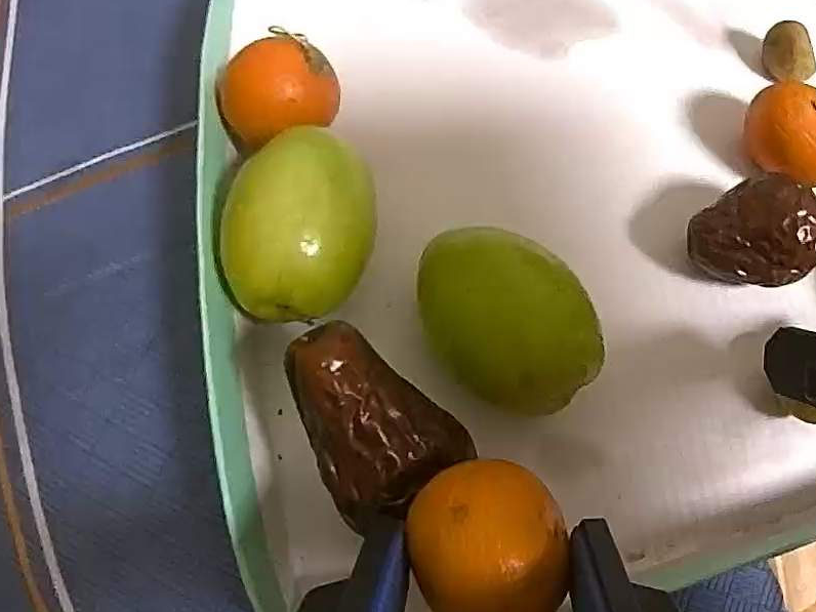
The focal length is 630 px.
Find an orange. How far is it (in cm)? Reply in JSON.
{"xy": [484, 527], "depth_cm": 10.6}
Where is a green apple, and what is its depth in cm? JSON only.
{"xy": [296, 221], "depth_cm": 13.4}
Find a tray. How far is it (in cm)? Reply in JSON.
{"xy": [541, 70], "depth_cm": 19.8}
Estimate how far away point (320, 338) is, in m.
0.128
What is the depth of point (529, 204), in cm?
18.2
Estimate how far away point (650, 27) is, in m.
0.212
